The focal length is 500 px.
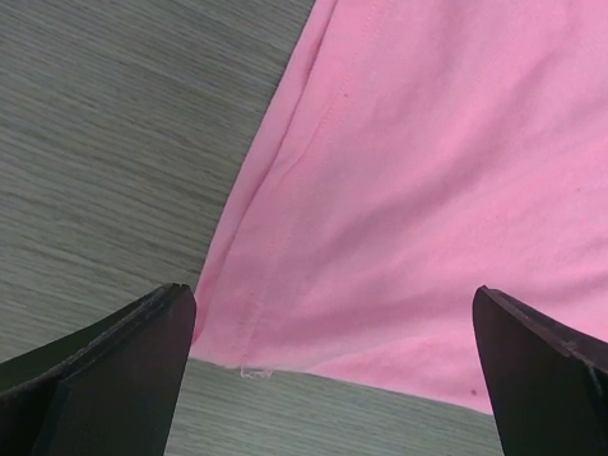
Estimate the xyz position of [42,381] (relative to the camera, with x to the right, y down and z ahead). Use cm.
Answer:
(-4.0, 2.4, 8.0)

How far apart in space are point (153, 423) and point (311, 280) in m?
0.111

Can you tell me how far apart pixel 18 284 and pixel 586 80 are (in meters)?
0.270

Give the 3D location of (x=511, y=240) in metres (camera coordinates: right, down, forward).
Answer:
(0.101, 0.006, 0.235)

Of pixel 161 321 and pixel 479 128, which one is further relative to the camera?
pixel 479 128

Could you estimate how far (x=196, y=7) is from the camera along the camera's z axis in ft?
0.678

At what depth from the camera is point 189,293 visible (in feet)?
0.495

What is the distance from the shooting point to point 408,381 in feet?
0.762

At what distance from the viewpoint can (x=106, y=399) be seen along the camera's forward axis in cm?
9.6

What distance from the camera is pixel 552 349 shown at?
0.298 ft

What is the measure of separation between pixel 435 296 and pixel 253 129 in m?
0.112

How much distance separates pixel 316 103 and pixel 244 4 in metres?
0.050

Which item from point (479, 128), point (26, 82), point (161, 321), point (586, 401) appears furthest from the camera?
point (479, 128)

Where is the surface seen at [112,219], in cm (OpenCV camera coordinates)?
(-7.7, -0.3, 20.9)

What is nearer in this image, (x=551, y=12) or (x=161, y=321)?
(x=161, y=321)

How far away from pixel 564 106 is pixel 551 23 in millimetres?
39

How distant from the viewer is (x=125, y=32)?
0.668ft

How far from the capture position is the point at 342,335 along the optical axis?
8.84 inches

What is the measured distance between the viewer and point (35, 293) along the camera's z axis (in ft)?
0.677

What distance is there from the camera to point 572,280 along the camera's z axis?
242 mm

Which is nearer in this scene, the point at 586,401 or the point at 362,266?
the point at 586,401

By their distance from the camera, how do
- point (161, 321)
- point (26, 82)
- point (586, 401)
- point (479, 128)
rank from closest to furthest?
point (586, 401) < point (161, 321) < point (26, 82) < point (479, 128)

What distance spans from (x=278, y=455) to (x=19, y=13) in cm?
21.0
